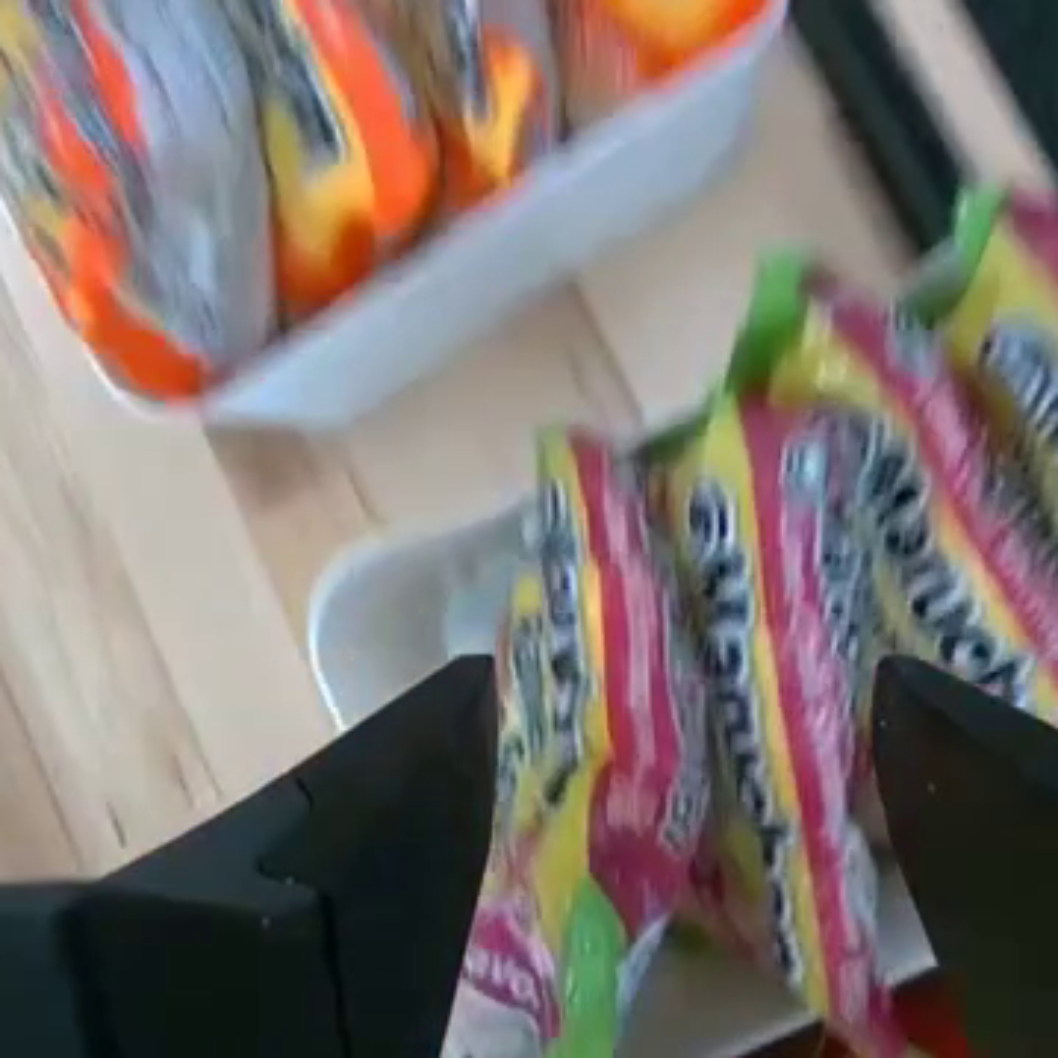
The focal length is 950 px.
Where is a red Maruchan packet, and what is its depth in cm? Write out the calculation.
Location: (770, 561)
Edges: (745, 400), (799, 993)
Span in the image = √((799 - 745)² + (993 - 400)²) = 595 px
Physical span ≈ 11.4 cm
Distance from the camera = focal length × physical span / span in the image = 950 × 11.4 / 595 = 18.2 cm
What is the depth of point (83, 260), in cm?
20.7
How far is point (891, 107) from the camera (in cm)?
27.7
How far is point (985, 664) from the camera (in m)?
0.187
